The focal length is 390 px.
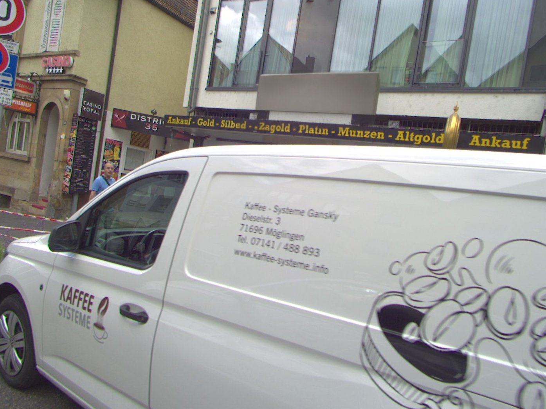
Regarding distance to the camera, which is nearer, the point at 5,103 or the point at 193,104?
the point at 5,103

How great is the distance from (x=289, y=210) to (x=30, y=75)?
14393 mm

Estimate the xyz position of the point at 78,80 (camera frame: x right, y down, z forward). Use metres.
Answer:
(-5.71, -3.51, 11.51)

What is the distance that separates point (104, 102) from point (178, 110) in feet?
10.6

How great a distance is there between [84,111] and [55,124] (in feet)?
6.29

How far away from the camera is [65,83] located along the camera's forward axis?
38.0ft

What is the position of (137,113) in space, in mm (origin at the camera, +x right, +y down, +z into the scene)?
(-4639, -3002, 13336)

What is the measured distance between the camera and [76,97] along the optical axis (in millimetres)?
11579

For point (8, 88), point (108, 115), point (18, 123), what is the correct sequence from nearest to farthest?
point (8, 88), point (108, 115), point (18, 123)

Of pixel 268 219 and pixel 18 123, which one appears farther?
pixel 18 123

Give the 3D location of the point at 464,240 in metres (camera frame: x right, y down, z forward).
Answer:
(0.57, 0.10, 1.14)

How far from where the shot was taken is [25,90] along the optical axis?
11997 millimetres

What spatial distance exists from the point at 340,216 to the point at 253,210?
0.41 meters

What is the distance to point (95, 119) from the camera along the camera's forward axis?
11844mm

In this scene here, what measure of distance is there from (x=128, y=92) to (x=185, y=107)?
2.24 m

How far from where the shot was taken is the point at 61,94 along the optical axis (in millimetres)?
11787

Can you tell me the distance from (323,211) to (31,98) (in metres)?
14.1

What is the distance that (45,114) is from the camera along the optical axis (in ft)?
40.4

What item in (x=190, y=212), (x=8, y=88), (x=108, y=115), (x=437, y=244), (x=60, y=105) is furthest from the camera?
(x=108, y=115)

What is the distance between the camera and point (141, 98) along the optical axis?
529 inches

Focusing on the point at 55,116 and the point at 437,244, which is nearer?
the point at 437,244

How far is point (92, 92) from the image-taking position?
38.0 feet

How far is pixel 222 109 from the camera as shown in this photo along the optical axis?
1166 cm
